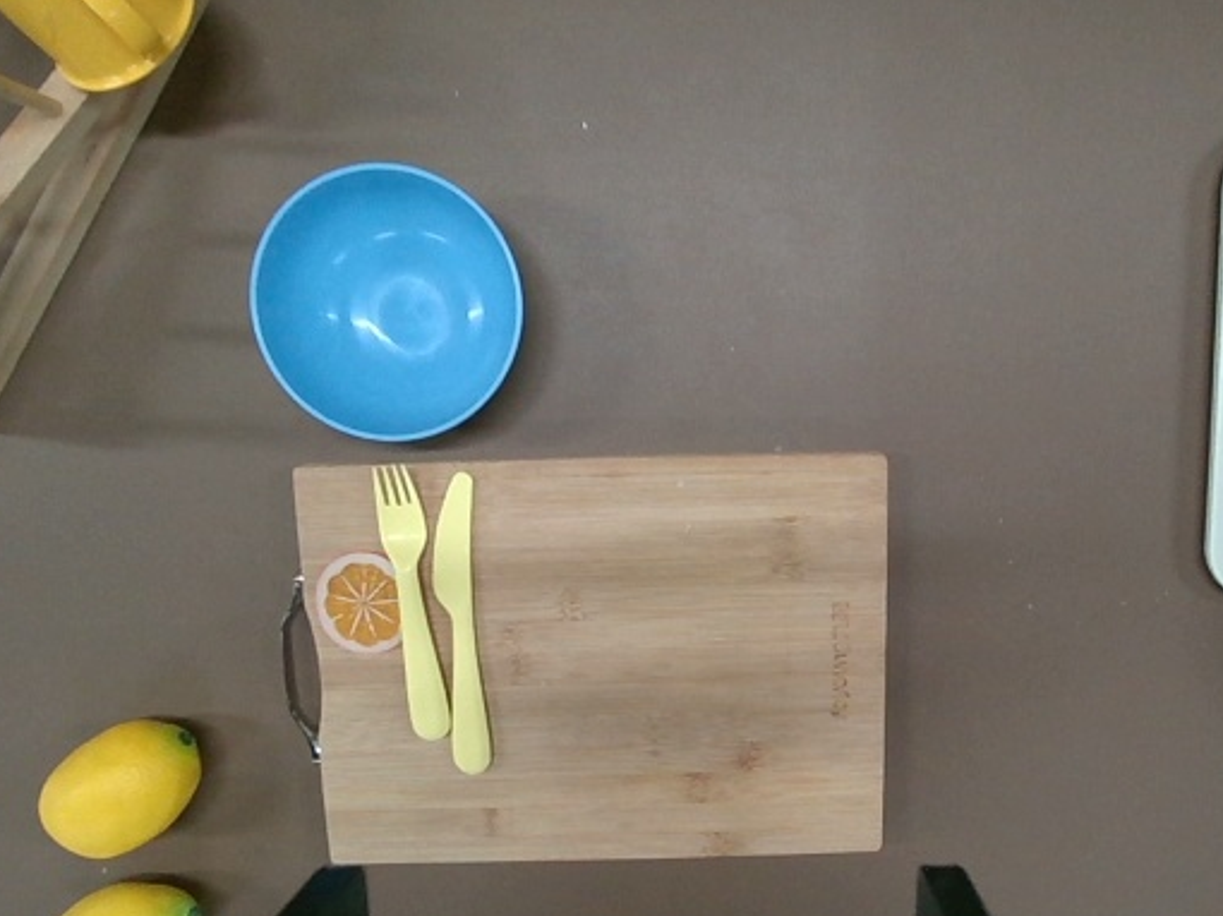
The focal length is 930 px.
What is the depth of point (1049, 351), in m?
0.52
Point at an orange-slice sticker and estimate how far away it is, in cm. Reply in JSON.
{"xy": [356, 586], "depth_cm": 52.4}
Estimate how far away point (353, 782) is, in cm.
54.7
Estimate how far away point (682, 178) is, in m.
0.50
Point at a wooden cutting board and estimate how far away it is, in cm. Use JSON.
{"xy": [682, 610], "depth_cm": 53.2}
